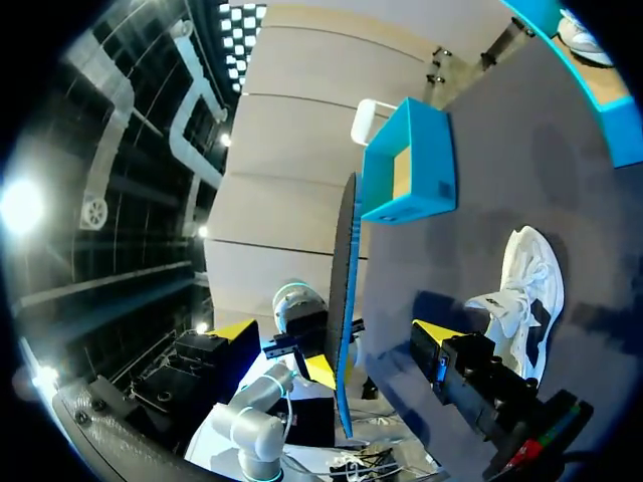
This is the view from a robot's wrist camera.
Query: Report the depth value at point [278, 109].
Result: 161.6 centimeters or so.
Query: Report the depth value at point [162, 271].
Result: 378.1 centimeters or so.
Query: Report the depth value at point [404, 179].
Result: 72.6 centimeters or so.
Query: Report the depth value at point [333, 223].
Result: 182.3 centimeters or so.
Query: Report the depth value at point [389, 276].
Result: 77.7 centimeters or so.
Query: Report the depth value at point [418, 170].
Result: 43.0 centimeters or so.
